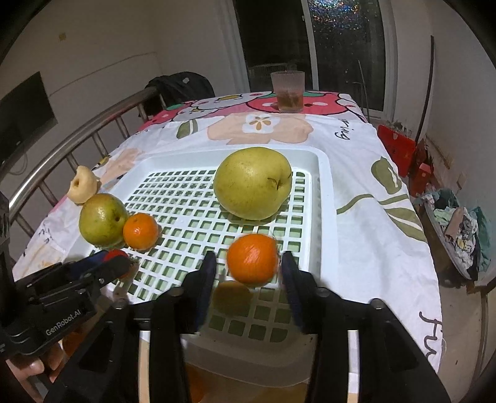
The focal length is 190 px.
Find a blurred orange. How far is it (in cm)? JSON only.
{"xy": [253, 259], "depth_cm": 12.1}
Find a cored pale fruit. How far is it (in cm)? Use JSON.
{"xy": [83, 184], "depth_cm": 29.0}
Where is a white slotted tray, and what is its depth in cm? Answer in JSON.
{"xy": [325, 198], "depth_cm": 16.4}
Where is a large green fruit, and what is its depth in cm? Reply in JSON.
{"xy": [102, 219], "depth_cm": 16.2}
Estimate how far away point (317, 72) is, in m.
1.401
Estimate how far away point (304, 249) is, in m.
0.158
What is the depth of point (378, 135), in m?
1.216
